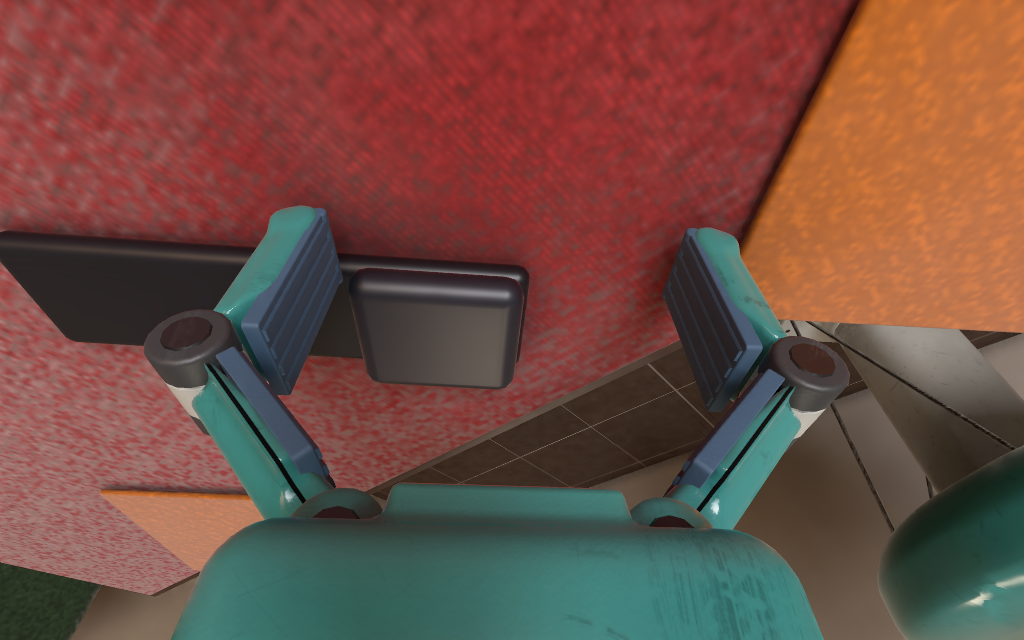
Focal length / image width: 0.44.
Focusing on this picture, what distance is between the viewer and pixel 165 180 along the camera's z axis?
0.13m

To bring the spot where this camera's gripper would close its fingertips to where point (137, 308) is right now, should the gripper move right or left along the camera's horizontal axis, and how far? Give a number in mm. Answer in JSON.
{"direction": "left", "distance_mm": 119}

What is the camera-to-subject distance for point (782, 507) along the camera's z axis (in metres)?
1.34

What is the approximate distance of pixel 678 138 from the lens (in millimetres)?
119

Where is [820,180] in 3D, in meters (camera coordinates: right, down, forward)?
(0.080, -0.036, 0.121)

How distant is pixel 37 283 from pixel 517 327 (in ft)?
0.49

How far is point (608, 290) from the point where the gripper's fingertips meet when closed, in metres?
0.04

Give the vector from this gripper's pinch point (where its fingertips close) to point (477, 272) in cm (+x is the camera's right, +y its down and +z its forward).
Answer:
(-0.9, 0.5, 0.7)

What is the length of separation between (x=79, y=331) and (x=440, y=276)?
0.13 meters

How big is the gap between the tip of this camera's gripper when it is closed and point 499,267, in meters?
0.009

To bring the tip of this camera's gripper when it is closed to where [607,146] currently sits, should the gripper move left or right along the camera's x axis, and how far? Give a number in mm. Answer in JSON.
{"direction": "right", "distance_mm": 26}

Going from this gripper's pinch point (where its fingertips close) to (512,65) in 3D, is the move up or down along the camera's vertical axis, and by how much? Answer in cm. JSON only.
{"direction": "up", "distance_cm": 3.9}

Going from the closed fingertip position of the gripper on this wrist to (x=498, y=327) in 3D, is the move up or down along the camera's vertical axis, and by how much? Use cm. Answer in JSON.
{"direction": "down", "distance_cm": 2.2}

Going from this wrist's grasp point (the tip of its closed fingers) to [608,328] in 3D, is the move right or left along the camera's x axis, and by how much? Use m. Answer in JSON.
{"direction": "right", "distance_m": 0.036}

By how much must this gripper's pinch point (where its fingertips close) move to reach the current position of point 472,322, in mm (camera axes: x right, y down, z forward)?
(-10, 20, 5)

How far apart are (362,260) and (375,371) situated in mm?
39

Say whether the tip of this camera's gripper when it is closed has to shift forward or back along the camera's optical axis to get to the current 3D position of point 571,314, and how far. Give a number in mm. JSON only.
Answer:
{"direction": "forward", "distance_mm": 28}

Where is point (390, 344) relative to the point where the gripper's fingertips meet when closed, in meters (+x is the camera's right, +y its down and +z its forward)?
(-0.037, 0.027, 0.012)

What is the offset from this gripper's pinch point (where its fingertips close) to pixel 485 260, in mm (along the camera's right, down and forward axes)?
(-7, 1, 12)

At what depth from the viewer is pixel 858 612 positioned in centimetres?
111.1
